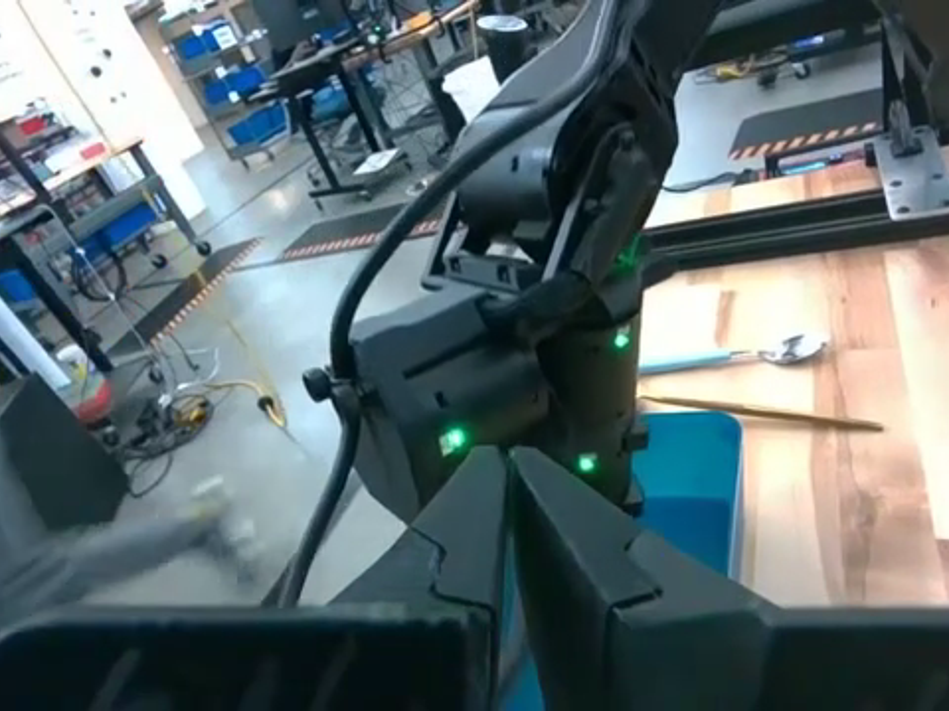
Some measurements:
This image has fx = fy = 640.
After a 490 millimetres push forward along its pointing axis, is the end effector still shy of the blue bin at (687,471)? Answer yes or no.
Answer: no
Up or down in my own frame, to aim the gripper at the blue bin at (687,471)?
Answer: down
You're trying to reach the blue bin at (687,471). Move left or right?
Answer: right
